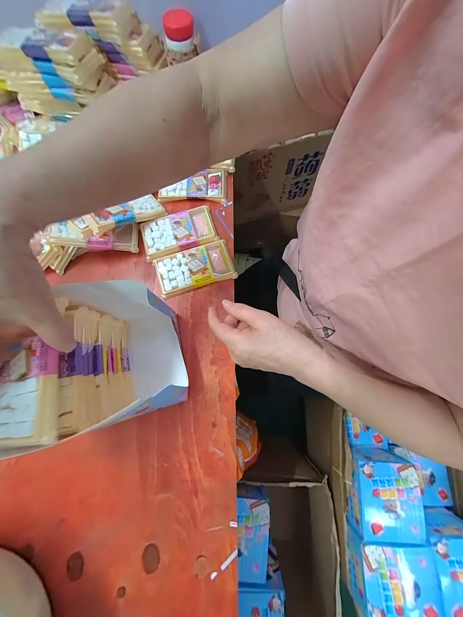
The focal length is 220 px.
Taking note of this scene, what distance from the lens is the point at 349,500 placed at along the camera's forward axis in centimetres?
57.3

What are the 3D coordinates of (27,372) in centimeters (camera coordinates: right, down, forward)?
(-18.8, 5.9, 20.4)

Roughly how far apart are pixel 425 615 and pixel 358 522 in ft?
0.638

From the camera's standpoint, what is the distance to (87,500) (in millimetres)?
318

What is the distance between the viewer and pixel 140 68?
0.388 metres

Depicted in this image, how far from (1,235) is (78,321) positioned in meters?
0.144

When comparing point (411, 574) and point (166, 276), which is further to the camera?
point (411, 574)

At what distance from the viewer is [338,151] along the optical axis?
188mm

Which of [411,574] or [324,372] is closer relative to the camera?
[324,372]

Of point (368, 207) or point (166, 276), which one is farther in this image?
point (166, 276)

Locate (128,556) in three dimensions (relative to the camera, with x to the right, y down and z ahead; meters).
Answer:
(-0.140, 0.337, 0.300)

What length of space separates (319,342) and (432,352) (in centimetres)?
19.1

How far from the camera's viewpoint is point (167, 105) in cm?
18.2

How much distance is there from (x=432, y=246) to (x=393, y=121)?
98 mm

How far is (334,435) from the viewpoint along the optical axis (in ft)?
2.204

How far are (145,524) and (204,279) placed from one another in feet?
1.209

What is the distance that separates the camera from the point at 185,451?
331mm

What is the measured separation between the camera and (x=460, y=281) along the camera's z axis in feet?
0.551

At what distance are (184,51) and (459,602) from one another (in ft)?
4.027

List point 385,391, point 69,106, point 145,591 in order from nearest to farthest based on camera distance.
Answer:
point 385,391
point 145,591
point 69,106

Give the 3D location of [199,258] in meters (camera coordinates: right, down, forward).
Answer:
(-0.056, -0.089, 0.393)

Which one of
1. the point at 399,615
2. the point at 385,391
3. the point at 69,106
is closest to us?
the point at 385,391

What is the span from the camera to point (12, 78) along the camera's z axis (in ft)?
1.154
